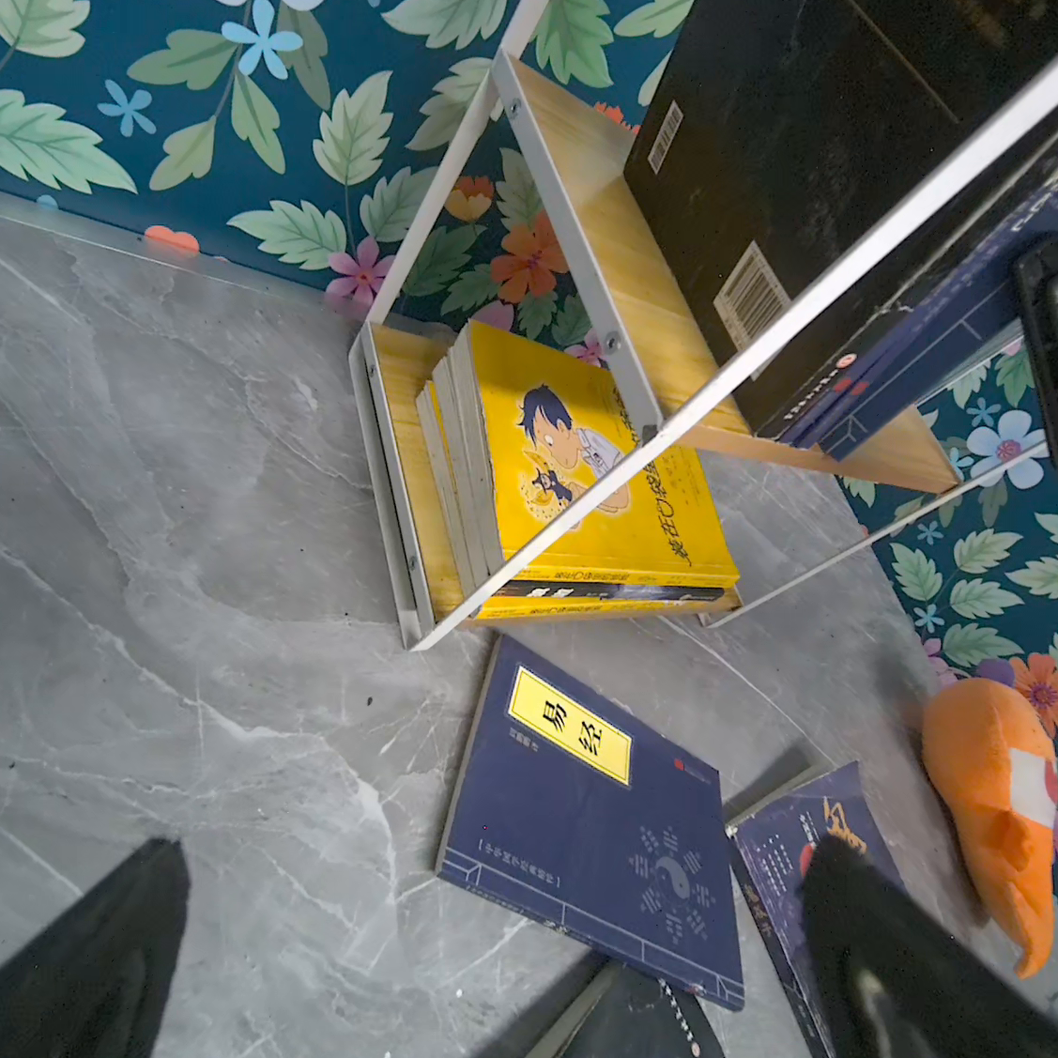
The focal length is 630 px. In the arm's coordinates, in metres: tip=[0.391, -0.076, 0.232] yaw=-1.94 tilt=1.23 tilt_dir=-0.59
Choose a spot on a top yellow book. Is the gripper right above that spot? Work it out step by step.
Top yellow book: at (557, 420)
Going straight down, the gripper lands at: (178, 1007)
Gap right in the picture ≈ 0.120 m
Gap up in the picture ≈ 0.276 m
Picture right, in the arm's axes = (cos(yaw), sin(yaw)) = (cos(-1.94), sin(-1.94)) = (-0.361, -0.933)
Picture up, in the arm's axes = (-sin(yaw), cos(yaw)) = (0.933, -0.361)
Move = gap right · picture right + gap up · picture up = 0.120 · (-0.361, -0.933) + 0.276 · (0.933, -0.361) = (0.214, -0.212) m
Goal = tip + move = (0.391, -0.076) + (0.214, -0.212) = (0.605, -0.288) m
Distance to move = √(0.214² + (-0.212)²) = 0.301 m
Lined up (within 0.02 m)? 0.301 ≥ 0.02, so no
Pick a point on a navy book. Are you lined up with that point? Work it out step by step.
Navy book: at (581, 838)
Going straight down, the gripper lands at: (178, 1007)
Gap right in the picture ≈ 0.189 m
Gap up in the picture ≈ 0.077 m
Picture right, in the arm's axes = (cos(yaw), sin(yaw)) = (cos(-1.94), sin(-1.94)) = (-0.361, -0.933)
Picture up, in the arm's axes = (-sin(yaw), cos(yaw)) = (0.933, -0.361)
Move = gap right · picture right + gap up · picture up = 0.189 · (-0.361, -0.933) + 0.077 · (0.933, -0.361) = (0.004, -0.204) m
Goal = tip + move = (0.391, -0.076) + (0.004, -0.204) = (0.395, -0.280) m
Distance to move = √(0.004² + (-0.204)²) = 0.204 m
Lined up (within 0.02 m)? 0.204 ≥ 0.02, so no
